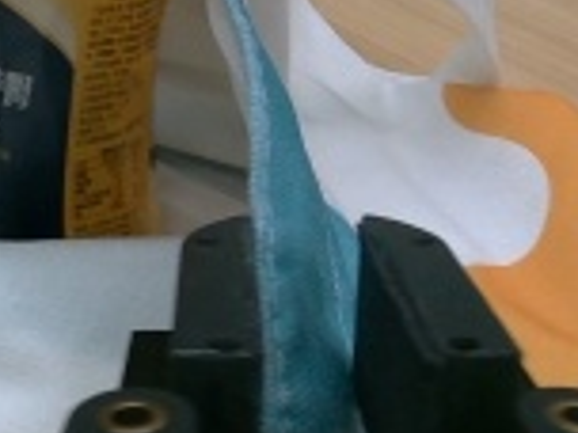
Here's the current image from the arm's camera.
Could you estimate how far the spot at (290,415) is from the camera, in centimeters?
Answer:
Close to 9.6 cm.
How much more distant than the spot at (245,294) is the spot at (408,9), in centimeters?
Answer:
31.4 cm, approximately.
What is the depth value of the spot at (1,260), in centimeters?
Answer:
Roughly 18.2 cm from the viewpoint.
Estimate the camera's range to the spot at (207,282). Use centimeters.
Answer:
The depth is 9.1 cm.
